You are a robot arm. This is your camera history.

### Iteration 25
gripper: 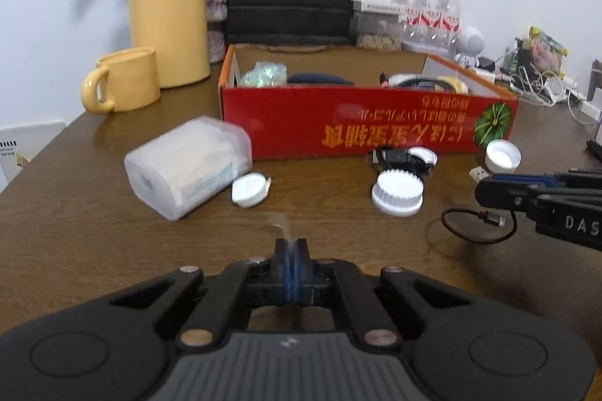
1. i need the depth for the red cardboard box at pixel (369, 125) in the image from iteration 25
About 10.8 inches.

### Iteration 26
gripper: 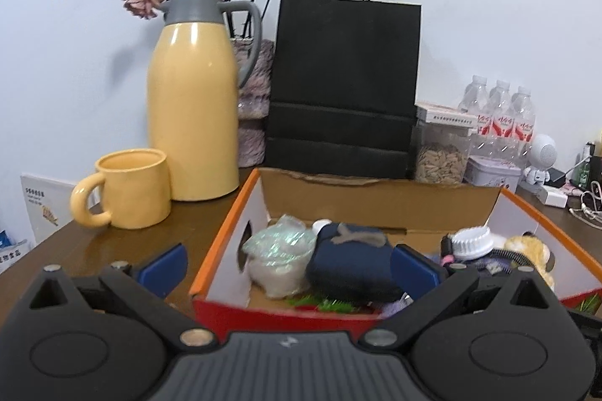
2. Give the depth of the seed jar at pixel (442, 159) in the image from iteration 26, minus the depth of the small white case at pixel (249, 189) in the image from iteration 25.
11.3 inches.
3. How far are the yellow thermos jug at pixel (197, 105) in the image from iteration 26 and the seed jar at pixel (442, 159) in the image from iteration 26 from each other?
About 16.4 inches.
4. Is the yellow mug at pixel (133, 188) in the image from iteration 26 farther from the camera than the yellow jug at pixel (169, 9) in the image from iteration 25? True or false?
False.
